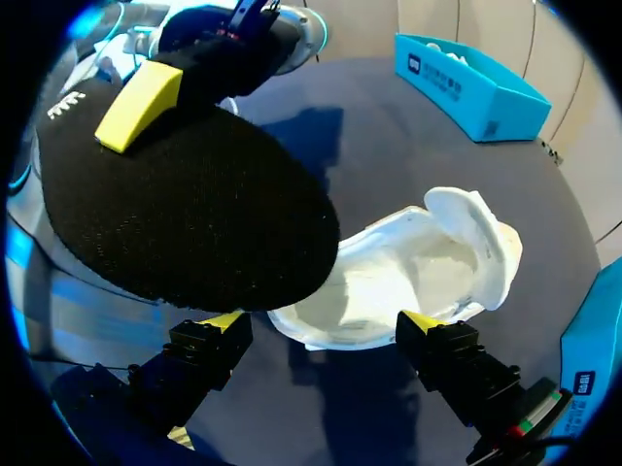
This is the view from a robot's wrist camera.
### Check whether the distance from the camera to pixel (348, 177) exceeds 700 millimetres.
no

### Check whether the distance from the camera to pixel (463, 112) exceeds 100 millimetres.
yes

### Check whether the distance from the camera to pixel (447, 166) exceeds 600 millimetres.
no

### Check whether the distance from the camera to pixel (352, 170) exceeds 700 millimetres.
no

### Check whether the distance from the camera to pixel (431, 350) exceeds 140 millimetres.
no

